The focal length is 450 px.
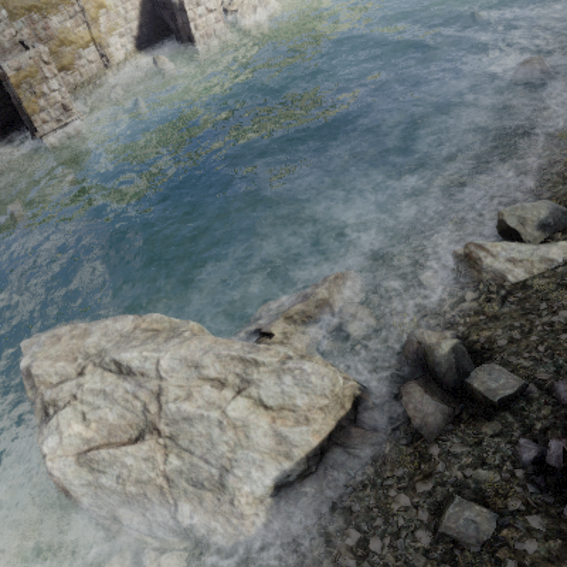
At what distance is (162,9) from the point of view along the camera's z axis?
1008 inches

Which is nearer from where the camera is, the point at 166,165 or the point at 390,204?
the point at 390,204

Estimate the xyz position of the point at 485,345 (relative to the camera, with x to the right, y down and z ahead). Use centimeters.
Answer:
(378, 125, 911)

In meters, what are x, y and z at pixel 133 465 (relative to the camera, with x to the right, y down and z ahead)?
(-2.95, 3.59, 8.24)

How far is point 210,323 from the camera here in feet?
44.2

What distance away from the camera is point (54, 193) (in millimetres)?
19597

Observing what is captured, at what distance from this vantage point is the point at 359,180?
1682 cm

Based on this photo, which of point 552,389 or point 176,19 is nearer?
point 552,389

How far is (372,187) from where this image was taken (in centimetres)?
1617

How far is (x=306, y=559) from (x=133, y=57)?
87.2ft

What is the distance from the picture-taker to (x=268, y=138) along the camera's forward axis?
66.4ft

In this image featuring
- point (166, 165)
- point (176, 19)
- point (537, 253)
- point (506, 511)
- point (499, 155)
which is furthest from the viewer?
point (176, 19)

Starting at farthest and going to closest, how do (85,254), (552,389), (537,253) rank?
(85,254)
(537,253)
(552,389)

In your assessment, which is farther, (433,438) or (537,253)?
(537,253)

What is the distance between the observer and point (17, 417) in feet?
40.7

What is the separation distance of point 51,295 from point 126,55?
16268 mm

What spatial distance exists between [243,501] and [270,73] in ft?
68.9

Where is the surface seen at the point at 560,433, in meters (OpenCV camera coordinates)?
(4.17, 2.33, 7.23)

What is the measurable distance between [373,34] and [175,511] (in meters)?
22.9

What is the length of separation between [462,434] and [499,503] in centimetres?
129

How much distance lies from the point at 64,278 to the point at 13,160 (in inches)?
358

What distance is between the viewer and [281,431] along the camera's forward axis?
7.94 metres

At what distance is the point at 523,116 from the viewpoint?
1544cm
